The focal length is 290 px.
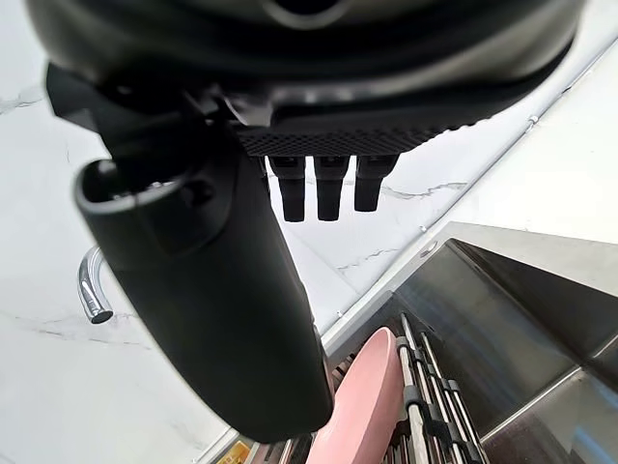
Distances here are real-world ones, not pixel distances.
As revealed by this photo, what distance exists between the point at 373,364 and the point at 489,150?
37.1cm

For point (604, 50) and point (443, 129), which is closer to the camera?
point (443, 129)

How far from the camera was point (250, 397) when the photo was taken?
73 millimetres

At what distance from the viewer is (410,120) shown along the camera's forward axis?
0.199ft

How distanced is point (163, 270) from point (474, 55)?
0.06 m

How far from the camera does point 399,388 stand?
22.1 centimetres

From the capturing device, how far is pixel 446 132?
18.32 inches

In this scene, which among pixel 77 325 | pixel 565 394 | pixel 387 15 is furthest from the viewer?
pixel 77 325

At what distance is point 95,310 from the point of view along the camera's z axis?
0.32 metres

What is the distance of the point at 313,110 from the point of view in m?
0.06

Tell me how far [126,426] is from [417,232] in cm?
72.2

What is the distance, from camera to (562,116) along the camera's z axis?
1.286ft

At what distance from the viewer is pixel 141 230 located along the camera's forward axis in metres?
0.05

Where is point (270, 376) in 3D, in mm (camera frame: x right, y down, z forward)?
(-10, 34, 71)

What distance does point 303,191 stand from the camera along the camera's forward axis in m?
0.13

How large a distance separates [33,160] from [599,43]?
0.96m

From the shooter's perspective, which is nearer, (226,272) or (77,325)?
(226,272)

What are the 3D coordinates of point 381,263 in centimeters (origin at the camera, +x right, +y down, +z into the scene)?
(11.9, 4.8, 50.4)

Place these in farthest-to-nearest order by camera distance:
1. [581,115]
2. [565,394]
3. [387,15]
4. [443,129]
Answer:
[581,115]
[565,394]
[443,129]
[387,15]

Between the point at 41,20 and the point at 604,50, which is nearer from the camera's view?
the point at 41,20

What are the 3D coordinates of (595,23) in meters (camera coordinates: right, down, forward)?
(0.402, -0.301, 0.396)

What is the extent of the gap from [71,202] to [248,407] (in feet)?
2.18

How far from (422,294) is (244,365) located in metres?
0.31
